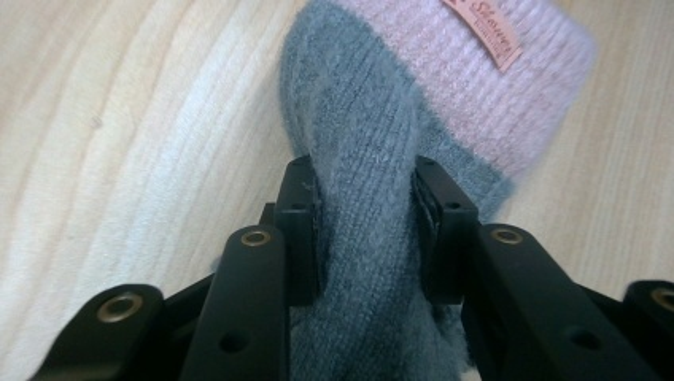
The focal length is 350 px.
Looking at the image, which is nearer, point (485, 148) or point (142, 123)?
point (485, 148)

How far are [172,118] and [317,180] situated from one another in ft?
0.227

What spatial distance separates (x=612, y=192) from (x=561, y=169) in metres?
0.022

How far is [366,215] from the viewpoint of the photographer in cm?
8.5

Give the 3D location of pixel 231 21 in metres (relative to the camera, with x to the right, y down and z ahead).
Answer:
(-0.042, -0.068, 0.137)

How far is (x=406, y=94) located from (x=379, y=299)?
5.3 centimetres

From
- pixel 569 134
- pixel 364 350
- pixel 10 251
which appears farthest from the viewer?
pixel 569 134

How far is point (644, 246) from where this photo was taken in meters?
0.133

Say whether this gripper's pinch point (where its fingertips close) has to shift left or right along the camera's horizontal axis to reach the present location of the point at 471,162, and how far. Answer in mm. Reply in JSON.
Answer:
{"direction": "right", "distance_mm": 35}

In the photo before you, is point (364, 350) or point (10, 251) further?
point (10, 251)

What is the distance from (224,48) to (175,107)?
0.030 m

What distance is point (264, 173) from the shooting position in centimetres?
12.6

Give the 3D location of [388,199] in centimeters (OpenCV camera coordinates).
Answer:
(1.3, 0.2, 8.7)

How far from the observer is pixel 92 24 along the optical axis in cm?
13.2

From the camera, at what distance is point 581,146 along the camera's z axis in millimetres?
139

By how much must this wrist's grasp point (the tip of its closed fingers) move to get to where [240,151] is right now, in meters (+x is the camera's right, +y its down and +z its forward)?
(-0.040, -0.010, 0.019)

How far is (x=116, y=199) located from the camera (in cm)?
12.0

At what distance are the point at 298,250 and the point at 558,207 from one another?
110 millimetres

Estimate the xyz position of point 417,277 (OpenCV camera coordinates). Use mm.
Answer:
(20, 21, 85)

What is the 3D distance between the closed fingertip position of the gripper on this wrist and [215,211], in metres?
0.051

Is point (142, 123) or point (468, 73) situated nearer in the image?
point (468, 73)

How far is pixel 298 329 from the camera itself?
0.083 m

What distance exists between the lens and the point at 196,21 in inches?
5.34

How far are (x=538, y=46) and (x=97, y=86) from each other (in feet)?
0.486

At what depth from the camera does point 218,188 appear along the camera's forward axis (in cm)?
12.3

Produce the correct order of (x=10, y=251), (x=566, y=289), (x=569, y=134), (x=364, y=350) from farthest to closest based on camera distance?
(x=569, y=134) > (x=10, y=251) > (x=364, y=350) > (x=566, y=289)

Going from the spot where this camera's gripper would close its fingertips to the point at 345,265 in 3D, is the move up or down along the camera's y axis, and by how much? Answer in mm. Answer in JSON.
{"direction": "down", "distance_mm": 23}
